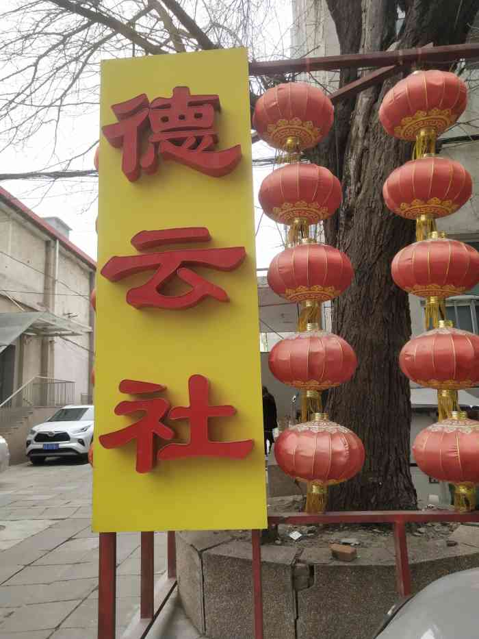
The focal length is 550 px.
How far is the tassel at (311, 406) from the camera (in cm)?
297.0
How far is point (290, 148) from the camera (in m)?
3.640
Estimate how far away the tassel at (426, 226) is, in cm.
358.0
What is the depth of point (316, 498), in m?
2.823
